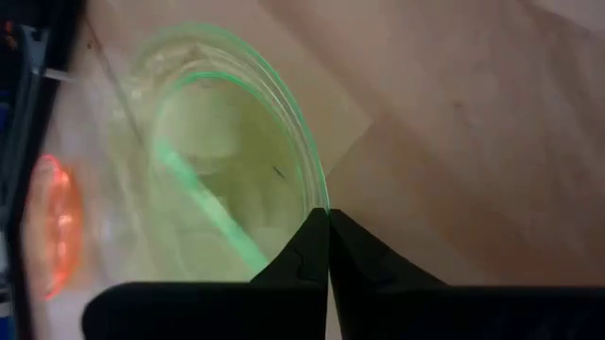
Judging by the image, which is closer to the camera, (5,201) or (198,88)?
(198,88)

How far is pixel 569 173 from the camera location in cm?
7.6

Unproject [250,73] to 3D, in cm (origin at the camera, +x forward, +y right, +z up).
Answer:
(15.0, -2.6, 4.9)

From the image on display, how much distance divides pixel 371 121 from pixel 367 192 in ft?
0.08

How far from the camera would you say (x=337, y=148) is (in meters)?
0.12

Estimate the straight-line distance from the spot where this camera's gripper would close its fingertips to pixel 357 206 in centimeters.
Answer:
1.2

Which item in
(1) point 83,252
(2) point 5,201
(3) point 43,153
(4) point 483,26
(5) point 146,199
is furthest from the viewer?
(2) point 5,201

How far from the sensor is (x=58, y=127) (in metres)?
0.36

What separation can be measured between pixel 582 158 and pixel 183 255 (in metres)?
0.19

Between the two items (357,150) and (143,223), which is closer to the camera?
(357,150)

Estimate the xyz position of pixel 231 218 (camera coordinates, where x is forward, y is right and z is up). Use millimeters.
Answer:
(157, -38, -23)

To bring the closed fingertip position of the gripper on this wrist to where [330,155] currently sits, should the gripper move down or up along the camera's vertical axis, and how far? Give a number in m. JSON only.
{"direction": "up", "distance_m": 0.026}

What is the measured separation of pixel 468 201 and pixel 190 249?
0.496 ft

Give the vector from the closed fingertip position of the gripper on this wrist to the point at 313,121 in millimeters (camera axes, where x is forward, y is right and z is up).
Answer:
(16, -7, 40)

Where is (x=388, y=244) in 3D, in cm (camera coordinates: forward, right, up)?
(10.5, 2.8, -2.4)

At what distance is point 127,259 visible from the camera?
0.23m

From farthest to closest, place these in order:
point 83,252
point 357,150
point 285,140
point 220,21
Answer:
point 83,252 → point 220,21 → point 285,140 → point 357,150

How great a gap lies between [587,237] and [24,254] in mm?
632

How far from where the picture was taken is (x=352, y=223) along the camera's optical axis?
3.59 inches

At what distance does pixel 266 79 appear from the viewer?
143mm

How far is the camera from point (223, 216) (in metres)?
0.16

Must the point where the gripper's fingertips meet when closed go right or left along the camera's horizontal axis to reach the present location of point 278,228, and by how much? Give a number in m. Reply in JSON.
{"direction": "left", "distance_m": 0.022}

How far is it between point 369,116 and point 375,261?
0.192 ft

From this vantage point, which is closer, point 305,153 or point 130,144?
point 305,153

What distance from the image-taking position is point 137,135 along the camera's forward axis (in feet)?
0.74

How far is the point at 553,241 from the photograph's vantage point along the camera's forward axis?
0.253 ft

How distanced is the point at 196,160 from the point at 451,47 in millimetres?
140
